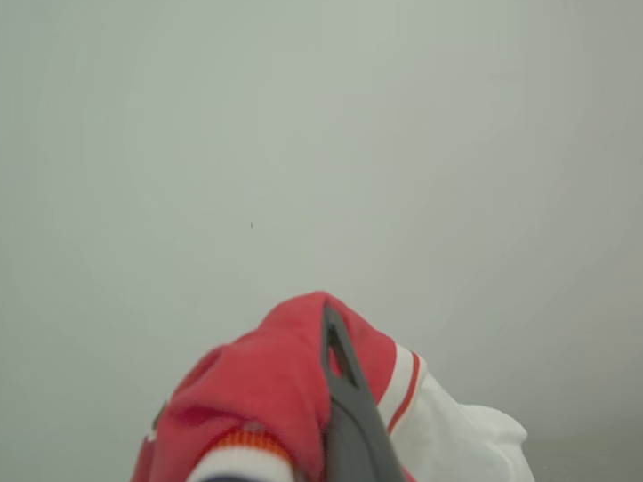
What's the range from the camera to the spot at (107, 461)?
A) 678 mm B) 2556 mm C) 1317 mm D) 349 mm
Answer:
A
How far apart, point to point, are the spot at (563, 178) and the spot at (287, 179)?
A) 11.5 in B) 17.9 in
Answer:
B
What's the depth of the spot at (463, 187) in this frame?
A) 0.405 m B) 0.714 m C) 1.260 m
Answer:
B
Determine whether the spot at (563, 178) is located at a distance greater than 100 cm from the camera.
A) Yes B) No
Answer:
B
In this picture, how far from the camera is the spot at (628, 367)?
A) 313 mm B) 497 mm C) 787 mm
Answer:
C
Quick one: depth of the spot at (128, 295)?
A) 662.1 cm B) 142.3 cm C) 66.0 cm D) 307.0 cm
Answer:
C
